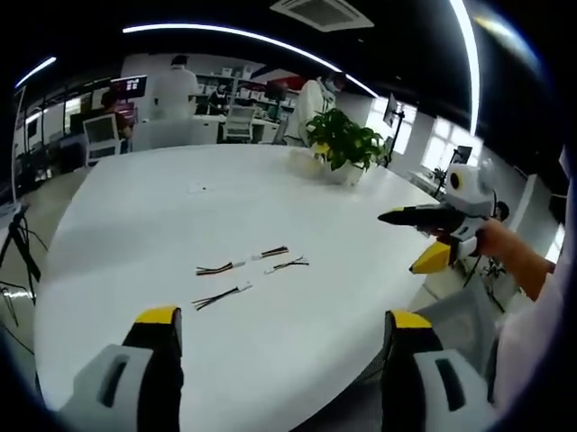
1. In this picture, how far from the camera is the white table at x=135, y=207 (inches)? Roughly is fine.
It's roughly 15in from the lens.
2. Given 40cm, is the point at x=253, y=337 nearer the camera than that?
Yes
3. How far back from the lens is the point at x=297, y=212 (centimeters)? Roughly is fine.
It's roughly 54cm from the lens.
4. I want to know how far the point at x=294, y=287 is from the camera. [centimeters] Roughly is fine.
Close to 32cm.
